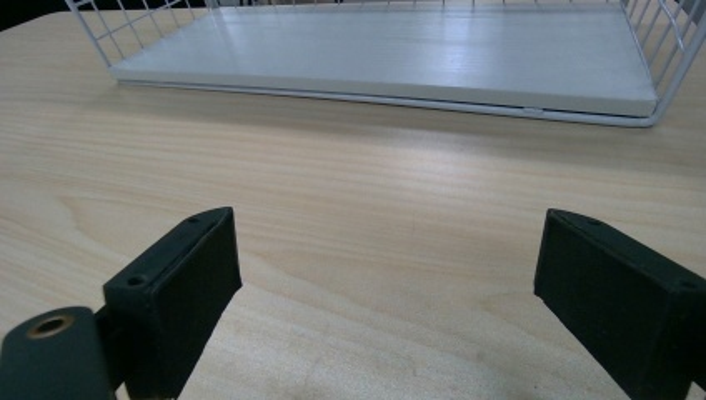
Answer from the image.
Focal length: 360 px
Estimate, in the real 3D scene, the distance from point x=180, y=180 to point x=337, y=257. Tell me briefly. roughly 11.1 centimeters
checking depth order, point x=180, y=180 or point x=210, y=320 nearer the camera? Answer in a sentence. I'd say point x=210, y=320.
Work out how far point x=134, y=42 is from point x=100, y=172. Tell me briefly. 25.8 centimeters
Where along the depth axis is point x=100, y=172, counting from the camera? Tell me briefly. 22.3 centimeters or so.
Compare point x=149, y=302 with point x=337, y=257: which one is closer to the camera? Answer in a sentence. Point x=149, y=302 is the nearer one.
